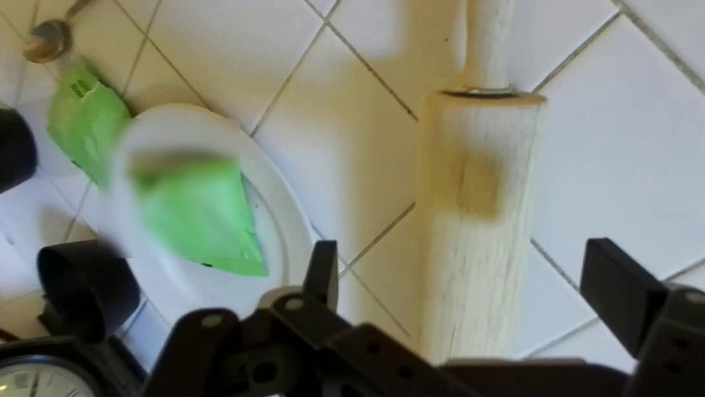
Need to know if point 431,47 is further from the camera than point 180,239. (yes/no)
no
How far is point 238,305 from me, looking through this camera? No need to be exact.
about 16 in
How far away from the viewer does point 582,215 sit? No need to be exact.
about 9 in
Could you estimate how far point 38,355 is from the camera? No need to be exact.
about 19 in
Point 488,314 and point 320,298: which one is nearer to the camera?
point 320,298
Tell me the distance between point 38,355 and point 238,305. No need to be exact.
about 9 in
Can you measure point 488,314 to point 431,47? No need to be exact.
about 6 in
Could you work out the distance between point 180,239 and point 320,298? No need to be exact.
about 10 in
